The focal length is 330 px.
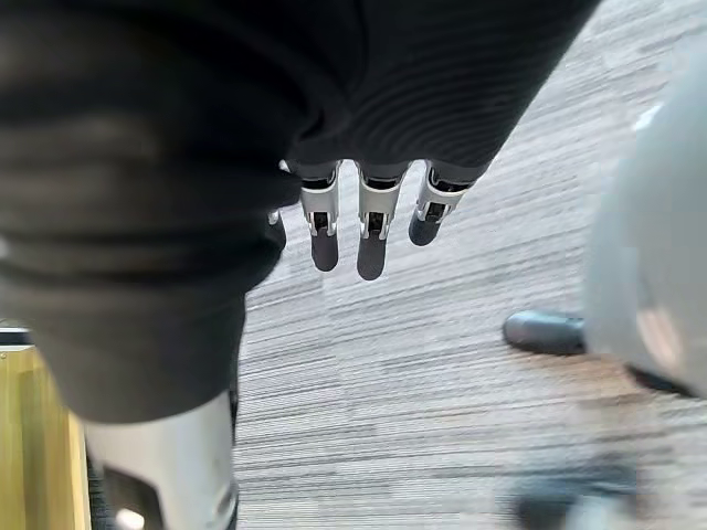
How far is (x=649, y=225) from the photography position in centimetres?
16.7

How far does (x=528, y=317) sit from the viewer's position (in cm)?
48.5

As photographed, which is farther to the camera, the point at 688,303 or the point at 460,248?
the point at 460,248

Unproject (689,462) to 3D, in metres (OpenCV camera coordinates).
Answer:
(0.434, 0.231, 0.403)

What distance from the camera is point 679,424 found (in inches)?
16.17

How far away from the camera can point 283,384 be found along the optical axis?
26.23 inches

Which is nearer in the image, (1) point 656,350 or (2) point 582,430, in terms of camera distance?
(1) point 656,350

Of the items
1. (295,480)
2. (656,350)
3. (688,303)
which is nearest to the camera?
(688,303)

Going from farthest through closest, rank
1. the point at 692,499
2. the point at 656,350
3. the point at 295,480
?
the point at 295,480, the point at 692,499, the point at 656,350

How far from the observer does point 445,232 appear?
55.2 centimetres

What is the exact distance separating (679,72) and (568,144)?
0.163 meters

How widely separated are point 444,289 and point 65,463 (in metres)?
0.796

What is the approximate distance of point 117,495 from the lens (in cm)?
5.3

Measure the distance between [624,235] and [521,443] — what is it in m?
0.413

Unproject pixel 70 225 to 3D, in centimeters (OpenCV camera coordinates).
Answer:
(-3.2, -0.6, 3.9)

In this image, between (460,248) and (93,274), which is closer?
(93,274)

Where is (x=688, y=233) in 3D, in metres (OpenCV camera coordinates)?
(0.158, -0.020, 0.150)

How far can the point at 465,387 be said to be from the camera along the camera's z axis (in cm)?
52.2

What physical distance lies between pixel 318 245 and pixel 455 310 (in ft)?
1.364

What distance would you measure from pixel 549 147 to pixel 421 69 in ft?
1.849

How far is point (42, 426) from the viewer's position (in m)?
0.622

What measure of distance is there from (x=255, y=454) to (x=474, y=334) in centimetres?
49.8

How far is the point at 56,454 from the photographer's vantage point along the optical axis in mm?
635
